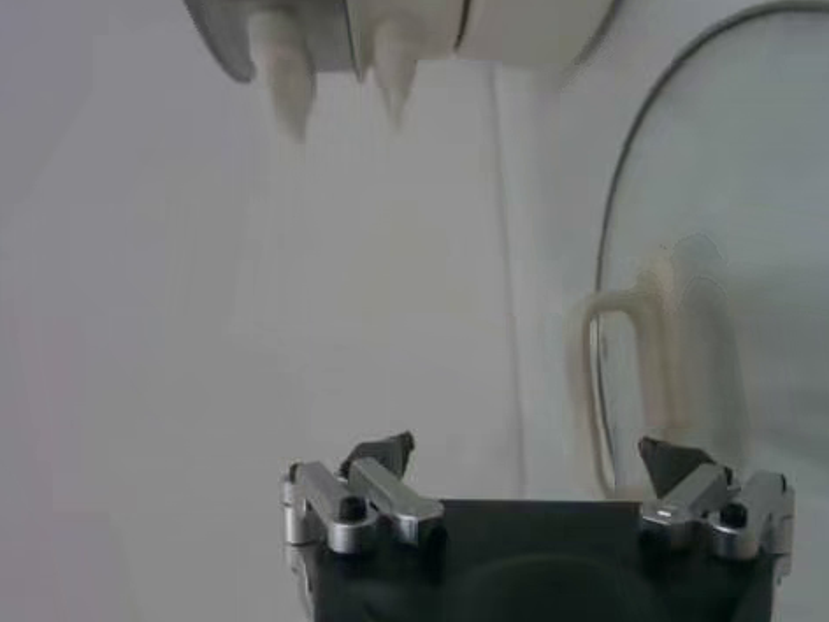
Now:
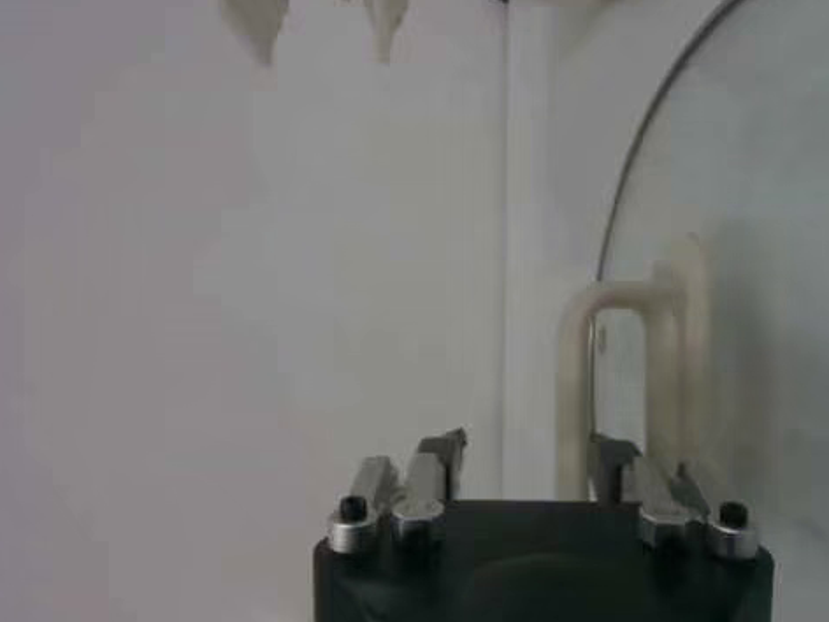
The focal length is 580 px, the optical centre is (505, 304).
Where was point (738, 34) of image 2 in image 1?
[681, 87]
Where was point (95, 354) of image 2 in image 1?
[152, 399]
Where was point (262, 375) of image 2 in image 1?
[302, 405]
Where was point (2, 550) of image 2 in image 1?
[82, 586]
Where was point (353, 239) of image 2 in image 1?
[374, 275]
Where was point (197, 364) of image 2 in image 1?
[243, 401]
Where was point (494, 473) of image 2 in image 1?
[517, 477]
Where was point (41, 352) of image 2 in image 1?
[104, 402]
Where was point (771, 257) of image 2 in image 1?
[723, 257]
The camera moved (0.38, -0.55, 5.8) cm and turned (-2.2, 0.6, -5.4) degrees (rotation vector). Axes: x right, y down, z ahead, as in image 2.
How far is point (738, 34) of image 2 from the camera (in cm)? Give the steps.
Same point in image 1: (681, 87)
Lens distortion: small
Without the rotation = (681, 87) rotated by (2.2, -0.6, 5.4) degrees = (698, 80)
Shift in y = 80 - 34 = 46 px
Pixels from centre = 80 - 304 = -224 px
Depth = (focal length × move down - pixels from centre × move ahead) / shift = (580 × (-0.55) - (-224) × 5.8) / 46 = (-319 - (-1299.2)) / 46 = 980.2 / 46 = 21.3 cm
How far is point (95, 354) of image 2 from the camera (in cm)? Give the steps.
Same point in image 1: (152, 399)
Lens distortion: small
Without the rotation = (152, 399) rotated by (2.2, -0.6, 5.4) degrees = (139, 343)
Shift in x = 139 - 95 = 44 px
Pixels from centre = 139 - 505 = -366 px
Depth = (focal length × move right - pixels from centre × move ahead) / shift = (580 × 0.38 - (-366) × 5.8) / 44 = (220.4 - (-2122.8)) / 44 = 2343.2 / 44 = 53.3 cm
